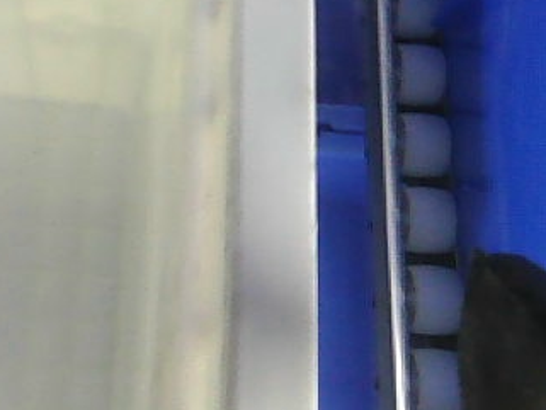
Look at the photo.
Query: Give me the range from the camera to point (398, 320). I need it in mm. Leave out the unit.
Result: 381
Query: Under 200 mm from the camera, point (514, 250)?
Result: no
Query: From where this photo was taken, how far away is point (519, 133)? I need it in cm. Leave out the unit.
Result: 31.8
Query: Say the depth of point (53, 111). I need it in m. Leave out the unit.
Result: 0.364
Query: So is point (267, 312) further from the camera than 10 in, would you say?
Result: no
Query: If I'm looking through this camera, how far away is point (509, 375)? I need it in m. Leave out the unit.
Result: 0.109
